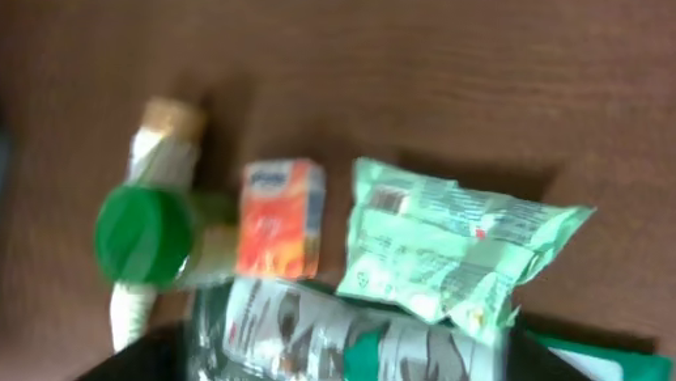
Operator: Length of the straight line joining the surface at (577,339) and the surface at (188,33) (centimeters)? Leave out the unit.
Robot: 37.4
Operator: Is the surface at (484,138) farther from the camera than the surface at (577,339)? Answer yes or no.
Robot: yes
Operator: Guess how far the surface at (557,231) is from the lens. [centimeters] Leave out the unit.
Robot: 18.5
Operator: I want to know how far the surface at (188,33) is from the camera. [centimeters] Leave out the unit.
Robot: 38.1
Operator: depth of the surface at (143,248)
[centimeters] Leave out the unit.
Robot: 25.1
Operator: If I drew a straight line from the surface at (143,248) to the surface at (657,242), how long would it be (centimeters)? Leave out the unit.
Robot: 27.0
